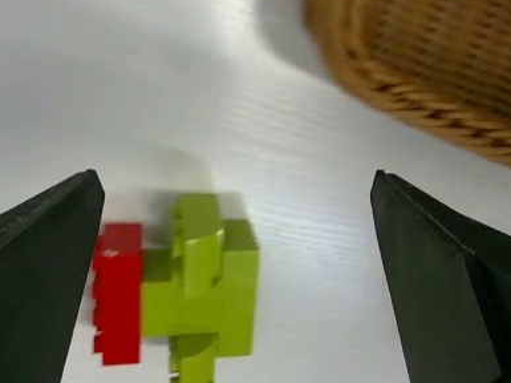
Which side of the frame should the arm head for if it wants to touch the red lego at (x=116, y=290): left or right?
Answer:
Left
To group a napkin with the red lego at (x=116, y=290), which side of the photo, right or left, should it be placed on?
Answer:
Left
